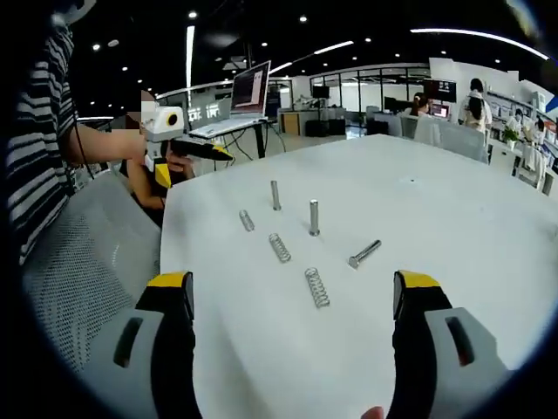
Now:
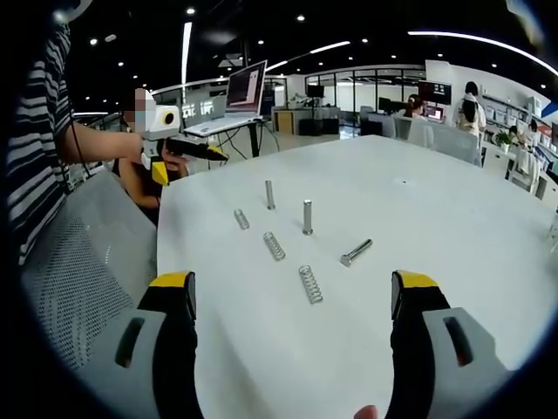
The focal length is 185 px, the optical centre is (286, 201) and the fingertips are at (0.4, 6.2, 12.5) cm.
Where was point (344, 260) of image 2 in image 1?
[352, 262]
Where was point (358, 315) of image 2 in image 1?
[365, 318]
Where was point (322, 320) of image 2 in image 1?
[327, 324]
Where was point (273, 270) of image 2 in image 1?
[278, 272]
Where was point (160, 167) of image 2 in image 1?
[163, 169]
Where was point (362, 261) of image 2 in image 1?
[370, 263]
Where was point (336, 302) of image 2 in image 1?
[342, 305]
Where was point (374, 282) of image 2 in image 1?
[381, 284]
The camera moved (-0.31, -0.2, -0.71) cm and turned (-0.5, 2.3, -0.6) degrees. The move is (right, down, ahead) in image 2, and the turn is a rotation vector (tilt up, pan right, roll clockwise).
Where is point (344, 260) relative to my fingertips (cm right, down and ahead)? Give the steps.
Same point in image 1: (352, 262)
Lens distortion: small
Without the rotation = (352, 262) rotated by (0.5, -2.3, 0.6) degrees = (343, 260)
Disparity in x = 343 - 344 = -1 px, too small to triangulate
Estimated depth ≈ 24.7 cm
Right of the camera ≈ 8.4 cm
Down from the camera ≈ 8.4 cm
Offset = (right, down, depth) - fingertips = (8.4, 8.4, 24.7) - (0.4, 6.2, 12.5) = (8.0, 2.2, 12.2) cm
Between the fingers? no
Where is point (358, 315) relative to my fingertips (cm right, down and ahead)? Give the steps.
Same point in image 1: (365, 318)
Lens distortion: too large to triangulate
Estimated depth ≈ 17.0 cm
Right of the camera ≈ 8.3 cm
Down from the camera ≈ 13.0 cm
Offset = (right, down, depth) - fingertips = (8.3, 13.0, 17.0) - (0.4, 6.2, 12.5) = (7.9, 6.8, 4.5) cm
Between the fingers? no
